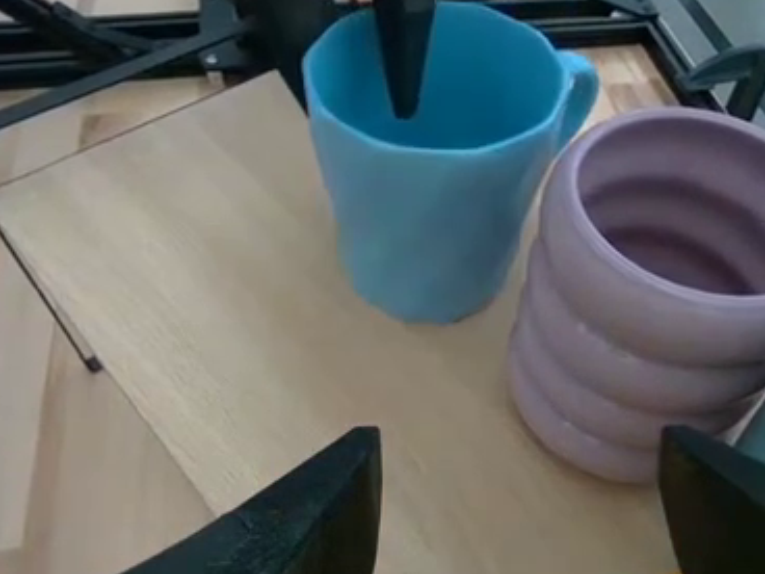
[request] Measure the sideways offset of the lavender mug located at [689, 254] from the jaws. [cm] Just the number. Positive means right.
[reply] +6.8
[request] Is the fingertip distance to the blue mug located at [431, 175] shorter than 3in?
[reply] no
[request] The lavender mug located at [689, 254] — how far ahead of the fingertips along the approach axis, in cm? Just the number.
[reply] 13.6
